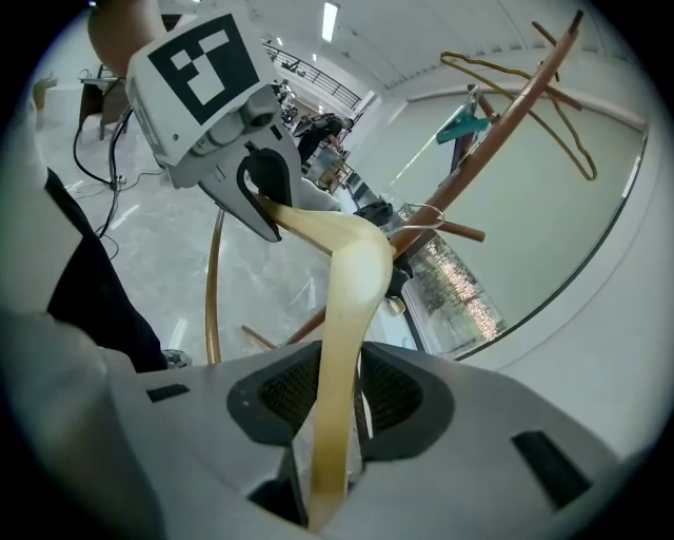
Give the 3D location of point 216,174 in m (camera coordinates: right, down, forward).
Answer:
(-0.097, -0.070, 0.095)

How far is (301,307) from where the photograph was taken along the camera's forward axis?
3.429 feet

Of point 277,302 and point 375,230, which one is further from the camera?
point 277,302

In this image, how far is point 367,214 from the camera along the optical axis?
1.658m

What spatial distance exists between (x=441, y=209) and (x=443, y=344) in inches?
43.15

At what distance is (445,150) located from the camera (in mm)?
1129

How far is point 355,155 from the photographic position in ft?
10.151

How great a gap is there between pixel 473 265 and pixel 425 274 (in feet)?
1.598

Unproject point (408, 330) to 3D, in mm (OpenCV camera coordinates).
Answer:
(460, 448, 977)

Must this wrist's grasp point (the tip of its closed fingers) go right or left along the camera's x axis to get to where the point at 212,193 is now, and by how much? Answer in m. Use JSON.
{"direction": "left", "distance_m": 0.094}

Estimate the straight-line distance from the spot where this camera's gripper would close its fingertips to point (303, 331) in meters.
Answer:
0.415

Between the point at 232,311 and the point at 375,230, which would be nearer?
the point at 375,230

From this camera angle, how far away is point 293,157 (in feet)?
0.477

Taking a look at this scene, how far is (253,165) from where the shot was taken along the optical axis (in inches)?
5.79

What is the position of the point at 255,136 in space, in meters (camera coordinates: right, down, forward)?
(-0.073, -0.110, 0.105)

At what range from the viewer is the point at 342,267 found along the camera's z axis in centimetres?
11.7

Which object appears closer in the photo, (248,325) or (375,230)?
(375,230)

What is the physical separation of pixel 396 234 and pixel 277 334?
0.824 m

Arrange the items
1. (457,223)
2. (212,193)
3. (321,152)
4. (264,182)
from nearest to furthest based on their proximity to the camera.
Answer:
(212,193) → (264,182) → (457,223) → (321,152)

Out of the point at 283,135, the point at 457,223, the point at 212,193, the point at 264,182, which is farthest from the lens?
the point at 457,223

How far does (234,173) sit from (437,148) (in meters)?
1.896

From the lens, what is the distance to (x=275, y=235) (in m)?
0.161

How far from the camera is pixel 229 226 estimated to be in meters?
1.119

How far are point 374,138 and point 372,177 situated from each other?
4.767 ft

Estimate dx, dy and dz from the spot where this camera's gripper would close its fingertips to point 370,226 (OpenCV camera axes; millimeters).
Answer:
(32, -85, 22)

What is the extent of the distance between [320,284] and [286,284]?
0.324m

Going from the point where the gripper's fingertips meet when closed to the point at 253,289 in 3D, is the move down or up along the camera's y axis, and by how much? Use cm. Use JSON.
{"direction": "down", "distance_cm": 10.5}
